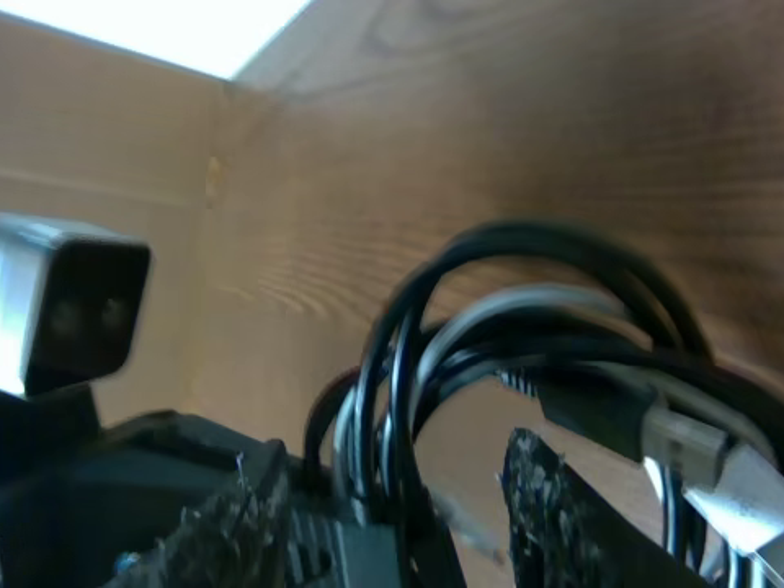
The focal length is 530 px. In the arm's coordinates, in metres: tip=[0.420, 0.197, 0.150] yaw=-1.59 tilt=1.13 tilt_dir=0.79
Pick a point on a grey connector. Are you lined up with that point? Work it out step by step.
Grey connector: at (753, 507)
Where the gripper would land, going straight down: (643, 468)
Gap right in the image ≈ 0.020 m
Gap up in the image ≈ -0.009 m
Image right, in the arm's axes = (cos(yaw), sin(yaw)) = (cos(-1.59), sin(-1.59)) = (-0.019, -1.000)
Image up, in the arm's axes = (-sin(yaw), cos(yaw)) = (1.000, -0.019)
Move = gap right * image right + gap up * image up = 0.020 * (-0.019, -1.000) + (-0.009) * (1.000, -0.019) = (-0.009, -0.020) m
New position = tip + move = (0.420, 0.197) + (-0.009, -0.020) = (0.411, 0.177) m
Length of the move = sqrt((-0.009)^2 + (-0.020)^2) = 0.022 m
Lined up (within 0.02 m)? 0.022 >= 0.02, so no
